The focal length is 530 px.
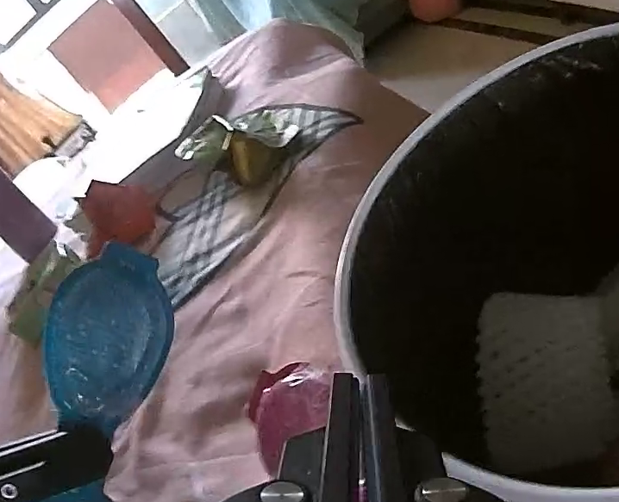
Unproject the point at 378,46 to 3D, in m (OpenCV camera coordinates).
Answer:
(0.222, -0.678, 1.652)

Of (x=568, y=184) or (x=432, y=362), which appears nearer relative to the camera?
(x=432, y=362)

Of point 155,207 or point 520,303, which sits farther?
point 155,207

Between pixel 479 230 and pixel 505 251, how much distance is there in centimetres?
1.8

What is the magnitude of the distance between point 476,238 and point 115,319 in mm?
156

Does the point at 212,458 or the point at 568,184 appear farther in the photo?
the point at 568,184

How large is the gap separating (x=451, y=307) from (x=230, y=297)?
0.116 metres

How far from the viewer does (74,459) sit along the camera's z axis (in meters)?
0.153

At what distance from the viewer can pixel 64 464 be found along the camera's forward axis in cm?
15.0

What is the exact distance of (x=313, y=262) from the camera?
0.772 feet

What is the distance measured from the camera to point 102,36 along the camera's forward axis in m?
3.375

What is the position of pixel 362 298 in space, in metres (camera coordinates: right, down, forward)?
(0.019, 0.017, 0.188)

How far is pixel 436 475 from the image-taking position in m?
0.086

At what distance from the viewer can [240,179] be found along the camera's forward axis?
1.084ft

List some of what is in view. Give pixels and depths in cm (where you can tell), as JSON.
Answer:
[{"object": "pink glittery blister pack", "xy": [293, 410]}, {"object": "bin", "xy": [513, 483], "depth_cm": 10.4}]

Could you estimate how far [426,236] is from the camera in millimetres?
220

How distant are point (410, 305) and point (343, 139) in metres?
0.139

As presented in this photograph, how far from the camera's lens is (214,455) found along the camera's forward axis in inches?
8.07
